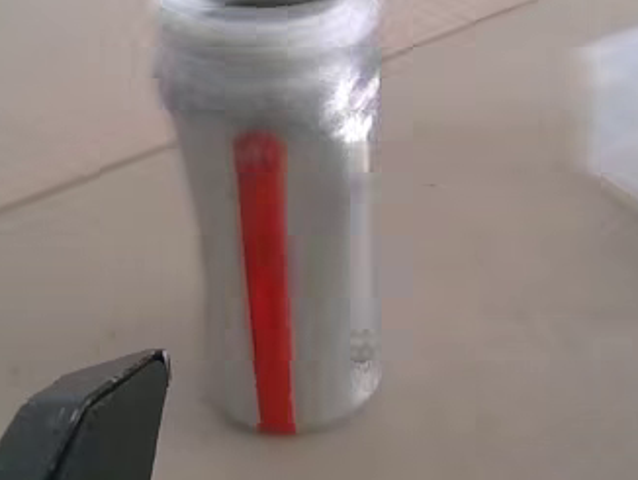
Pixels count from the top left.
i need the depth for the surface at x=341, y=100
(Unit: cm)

15.8 cm

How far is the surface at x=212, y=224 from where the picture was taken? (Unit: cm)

17.3 cm

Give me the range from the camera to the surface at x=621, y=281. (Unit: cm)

24.6 cm

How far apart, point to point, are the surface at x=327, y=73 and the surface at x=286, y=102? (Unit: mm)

10 mm

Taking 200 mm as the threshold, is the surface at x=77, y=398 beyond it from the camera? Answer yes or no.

no

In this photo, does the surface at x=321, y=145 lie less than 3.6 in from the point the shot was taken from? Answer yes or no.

no

